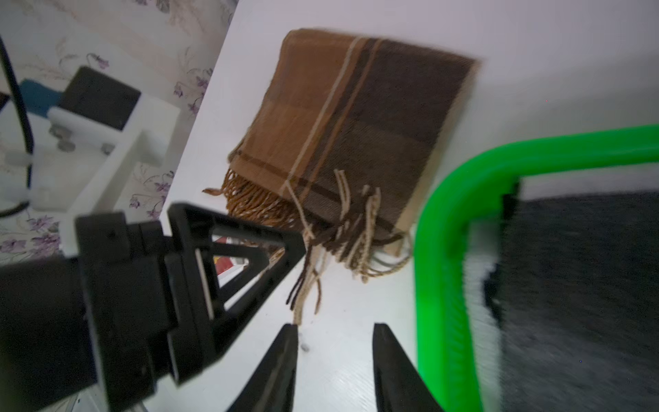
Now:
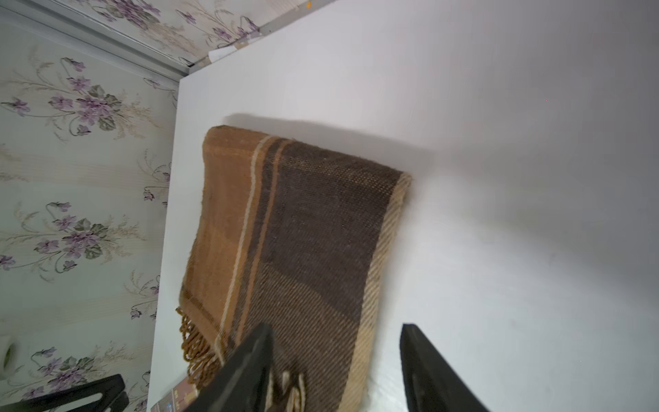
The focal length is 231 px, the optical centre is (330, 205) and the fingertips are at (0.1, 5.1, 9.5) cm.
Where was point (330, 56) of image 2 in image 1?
out of view
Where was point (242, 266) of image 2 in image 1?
[323, 125]
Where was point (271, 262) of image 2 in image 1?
[358, 117]
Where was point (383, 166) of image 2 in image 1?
[464, 54]
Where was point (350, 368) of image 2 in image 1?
[419, 179]
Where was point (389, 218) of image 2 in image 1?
[468, 80]
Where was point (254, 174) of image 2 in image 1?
[349, 58]
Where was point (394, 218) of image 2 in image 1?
[471, 80]
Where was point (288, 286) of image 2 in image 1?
[372, 132]
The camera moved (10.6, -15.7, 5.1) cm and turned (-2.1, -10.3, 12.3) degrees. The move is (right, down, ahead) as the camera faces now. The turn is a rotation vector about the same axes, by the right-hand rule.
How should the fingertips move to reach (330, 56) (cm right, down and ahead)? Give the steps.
In image 1: out of view, so can't triangulate
Estimated depth: about 21.0 cm
Right of the camera: about 0.0 cm
Down from the camera: about -12.6 cm
From the fingertips = (right, down, depth) - fingertips = (0.0, -12.6, 21.0) - (0.1, 5.1, 9.5) = (-0.1, -17.7, 11.5) cm
Between the fingers? no
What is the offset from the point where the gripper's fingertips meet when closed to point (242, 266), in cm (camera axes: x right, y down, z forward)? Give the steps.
In image 1: (323, 125)
Lens distortion: small
Without the rotation = (323, 125) rotated by (2.1, 10.3, -12.3) degrees = (346, 114)
Disparity in y = 114 - 266 = -152 px
Pixels from centre = 114 - 205 = -91 px
Depth = (focal length * move down - pixels from centre * move ahead) / disparity = (231 * (-15.7) - (-91) * 5.1) / (-152) = (-3626.7 - (-464.1)) / (-152) = -3162.6 / (-152) = 20.8 cm
Right of the camera: about -8.0 cm
Down from the camera: about 5.2 cm
From the fingertips = (right, down, depth) - fingertips = (-8.0, 5.2, 20.8) - (0.1, 5.1, 9.5) = (-8.1, 0.1, 11.3) cm
Between the fingers? no
